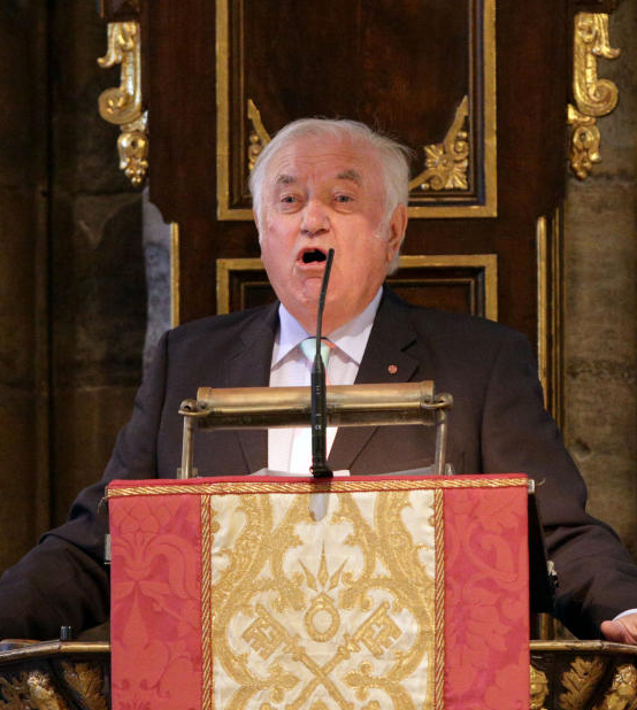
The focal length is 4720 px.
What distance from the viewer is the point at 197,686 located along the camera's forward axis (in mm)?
6850

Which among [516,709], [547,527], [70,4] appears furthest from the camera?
[70,4]

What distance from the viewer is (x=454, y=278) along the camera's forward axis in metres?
10.2

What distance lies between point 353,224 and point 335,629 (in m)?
2.37

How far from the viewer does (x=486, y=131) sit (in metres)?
10.2

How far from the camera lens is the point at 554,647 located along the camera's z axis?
23.1 ft

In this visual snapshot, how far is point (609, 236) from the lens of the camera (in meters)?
11.8

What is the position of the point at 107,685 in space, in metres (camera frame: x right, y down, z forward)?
(-0.32, 0.51, 7.22)

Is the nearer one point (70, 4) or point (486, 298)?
point (486, 298)

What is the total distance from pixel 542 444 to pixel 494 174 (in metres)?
1.53

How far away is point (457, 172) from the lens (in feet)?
33.5

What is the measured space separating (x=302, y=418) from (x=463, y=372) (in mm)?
2063

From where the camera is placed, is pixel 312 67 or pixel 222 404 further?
pixel 312 67

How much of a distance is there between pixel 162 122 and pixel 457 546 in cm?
355

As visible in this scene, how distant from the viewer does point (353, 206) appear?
29.9 ft

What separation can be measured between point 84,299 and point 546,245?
2162 millimetres

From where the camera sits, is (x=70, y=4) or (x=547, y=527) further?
(x=70, y=4)

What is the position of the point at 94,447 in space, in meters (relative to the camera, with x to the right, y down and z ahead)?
(-0.56, 0.23, 11.86)

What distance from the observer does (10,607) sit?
27.3 ft

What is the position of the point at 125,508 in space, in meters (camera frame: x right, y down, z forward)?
(-0.28, 0.23, 6.93)

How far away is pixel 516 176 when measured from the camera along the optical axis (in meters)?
10.2

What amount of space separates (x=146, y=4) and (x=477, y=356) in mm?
1628

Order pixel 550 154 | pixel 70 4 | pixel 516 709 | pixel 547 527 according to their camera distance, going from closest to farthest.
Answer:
pixel 516 709 → pixel 547 527 → pixel 550 154 → pixel 70 4
